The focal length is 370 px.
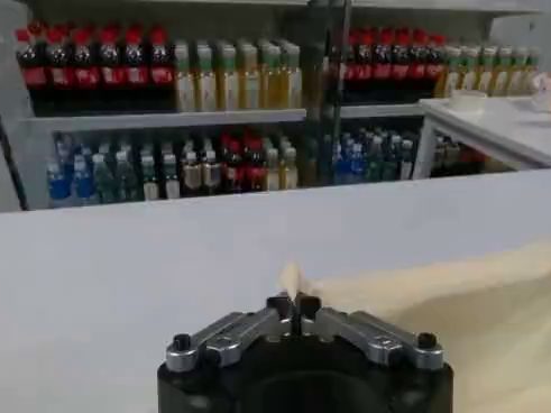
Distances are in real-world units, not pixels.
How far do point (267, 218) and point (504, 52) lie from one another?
1.406m

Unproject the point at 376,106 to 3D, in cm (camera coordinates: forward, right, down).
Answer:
(131.3, 35.6, -35.3)

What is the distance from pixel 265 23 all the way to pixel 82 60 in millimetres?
700

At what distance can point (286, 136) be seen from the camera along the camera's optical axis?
4.822 feet

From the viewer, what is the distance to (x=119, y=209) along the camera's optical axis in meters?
0.491

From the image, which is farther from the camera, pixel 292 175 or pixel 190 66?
pixel 292 175

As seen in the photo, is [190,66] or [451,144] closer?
[190,66]

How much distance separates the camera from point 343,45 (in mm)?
1132

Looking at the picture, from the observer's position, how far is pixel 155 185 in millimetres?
1256

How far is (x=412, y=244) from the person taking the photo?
1.466 ft

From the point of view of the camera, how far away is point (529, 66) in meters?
1.459

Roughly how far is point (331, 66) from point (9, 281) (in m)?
1.035

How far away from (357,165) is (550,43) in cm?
89.7

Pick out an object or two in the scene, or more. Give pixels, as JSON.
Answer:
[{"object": "shirt", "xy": [505, 314]}]

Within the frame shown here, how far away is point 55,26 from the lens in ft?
3.824

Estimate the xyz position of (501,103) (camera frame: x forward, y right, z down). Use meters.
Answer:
(1.182, 0.716, -0.326)

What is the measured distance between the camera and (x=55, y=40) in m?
1.058

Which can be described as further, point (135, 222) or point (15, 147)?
point (15, 147)
